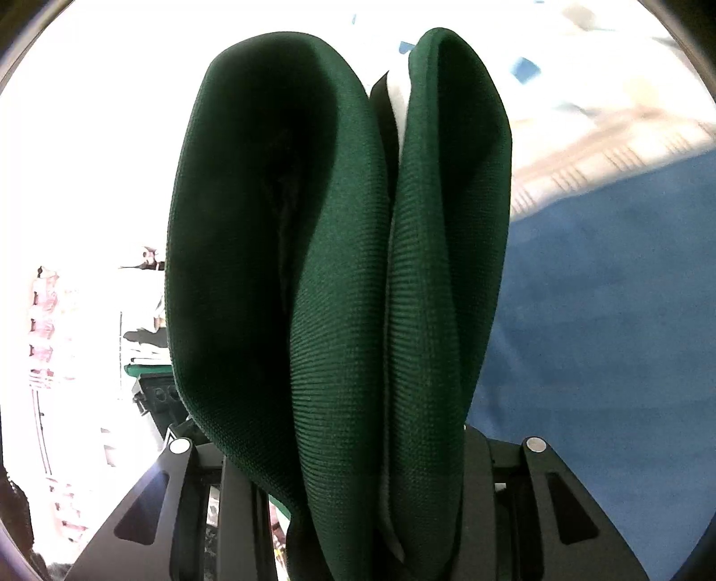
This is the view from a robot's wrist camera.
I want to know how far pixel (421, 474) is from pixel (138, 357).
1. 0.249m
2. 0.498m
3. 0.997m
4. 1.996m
4.

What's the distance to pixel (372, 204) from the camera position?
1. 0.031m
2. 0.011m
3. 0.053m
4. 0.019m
3.

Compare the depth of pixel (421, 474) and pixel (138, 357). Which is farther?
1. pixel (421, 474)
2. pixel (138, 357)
2.

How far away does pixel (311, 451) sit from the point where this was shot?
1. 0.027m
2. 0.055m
2.

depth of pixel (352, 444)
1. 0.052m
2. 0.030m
1.

